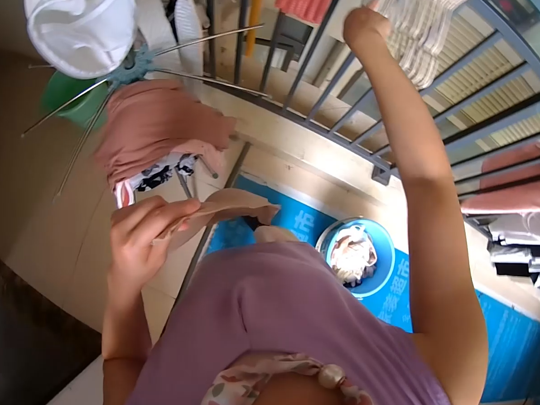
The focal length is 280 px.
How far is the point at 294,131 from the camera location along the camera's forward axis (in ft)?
4.407

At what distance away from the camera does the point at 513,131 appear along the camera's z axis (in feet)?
1.927

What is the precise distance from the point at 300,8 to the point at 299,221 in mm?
1073

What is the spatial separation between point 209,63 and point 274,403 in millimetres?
1167

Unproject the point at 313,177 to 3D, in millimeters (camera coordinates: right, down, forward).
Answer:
(224, -130, 1426)

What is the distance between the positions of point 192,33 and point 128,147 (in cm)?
32.8

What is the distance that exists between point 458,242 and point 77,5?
1.656ft

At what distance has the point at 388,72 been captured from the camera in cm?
30.9

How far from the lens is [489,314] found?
5.337ft

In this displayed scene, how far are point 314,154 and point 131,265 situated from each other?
4.005 ft

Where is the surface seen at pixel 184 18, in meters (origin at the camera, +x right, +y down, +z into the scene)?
(-0.195, -0.428, 0.523)

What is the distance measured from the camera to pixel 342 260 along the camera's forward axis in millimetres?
1143

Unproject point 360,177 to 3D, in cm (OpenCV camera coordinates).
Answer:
(47.3, -13.2, 140.8)

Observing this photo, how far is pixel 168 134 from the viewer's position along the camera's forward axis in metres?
0.518

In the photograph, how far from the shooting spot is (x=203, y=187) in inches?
53.88

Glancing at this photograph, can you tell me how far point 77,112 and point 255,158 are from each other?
918mm

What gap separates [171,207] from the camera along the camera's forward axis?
9.17 inches

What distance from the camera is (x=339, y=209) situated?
4.741ft
